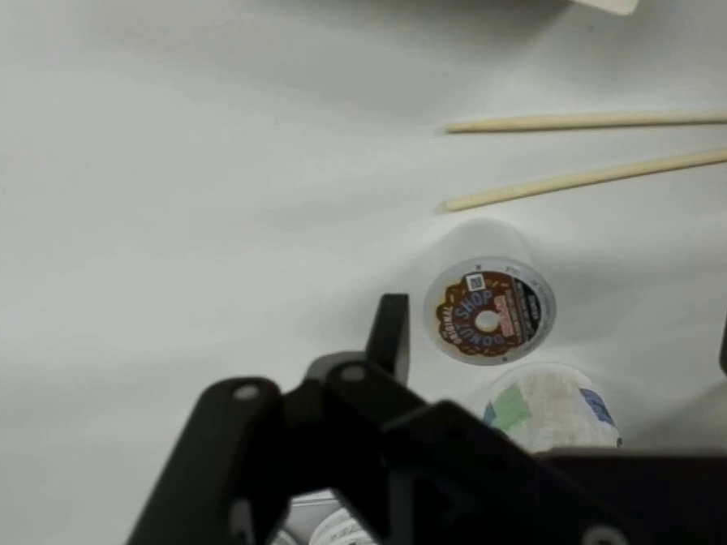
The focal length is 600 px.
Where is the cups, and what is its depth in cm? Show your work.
Pixel: (550, 408)
Opposite edges: (481, 411), (606, 403)
Apparent size = sqrt((606 - 481)^2 + (411 - 403)^2) = 125 px
True size ≈ 5.8 cm
Depth = focal length * true size / apparent size = 600 * 5.8 / 125 = 27.8 cm
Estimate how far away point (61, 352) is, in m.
0.286
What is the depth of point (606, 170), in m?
0.242
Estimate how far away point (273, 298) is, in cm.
27.1
